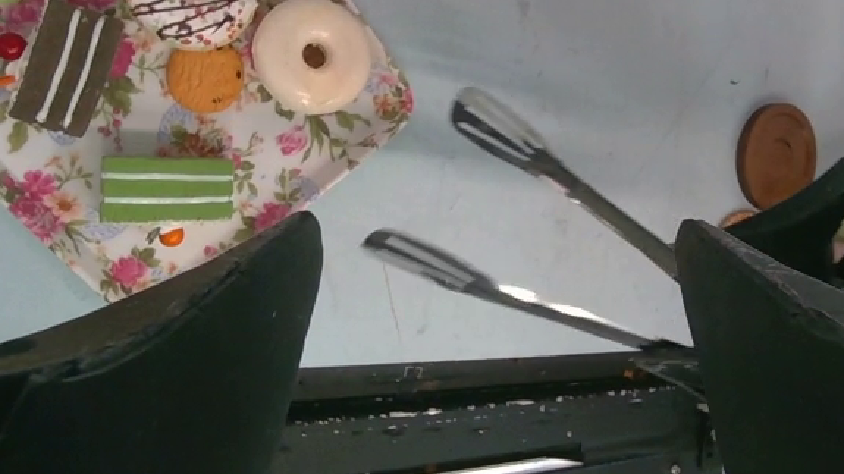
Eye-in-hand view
Seen from the wrist camera, is moving the white doughnut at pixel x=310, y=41 toward the cake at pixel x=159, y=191 a move to the right or to the left?
left
In the image, is the cake up or down from the white doughnut?
down
